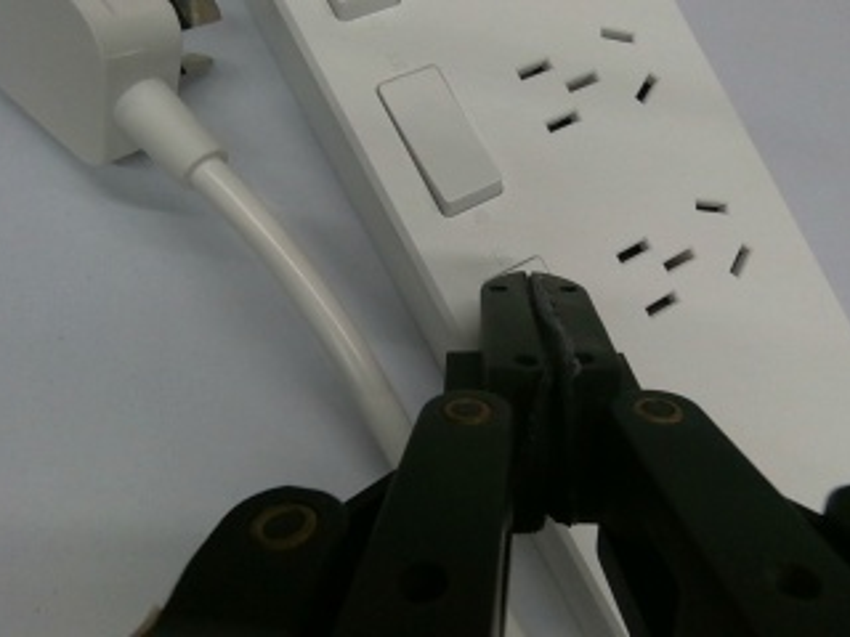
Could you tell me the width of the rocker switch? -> about 13 millimetres
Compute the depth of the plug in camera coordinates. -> about 99 millimetres
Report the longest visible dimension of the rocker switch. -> about 30 millimetres
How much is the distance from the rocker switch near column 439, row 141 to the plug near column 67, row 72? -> about 65 millimetres
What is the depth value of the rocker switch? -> about 114 millimetres
